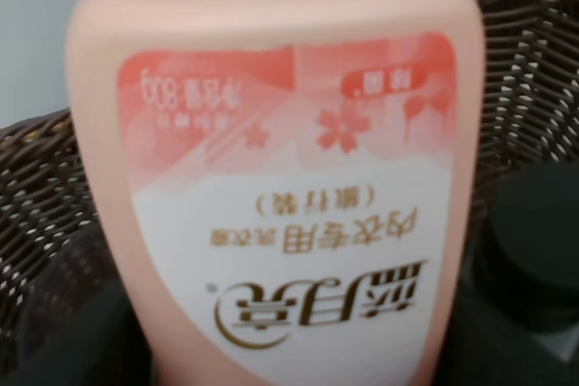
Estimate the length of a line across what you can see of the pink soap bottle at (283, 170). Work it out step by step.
Actual span ≈ 5.1 cm
Edges: (86, 170), (473, 170)
Span in pixels = 473 - 86 = 387 px
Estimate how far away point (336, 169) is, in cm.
7.5
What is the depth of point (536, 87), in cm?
28.1
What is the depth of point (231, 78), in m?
0.068
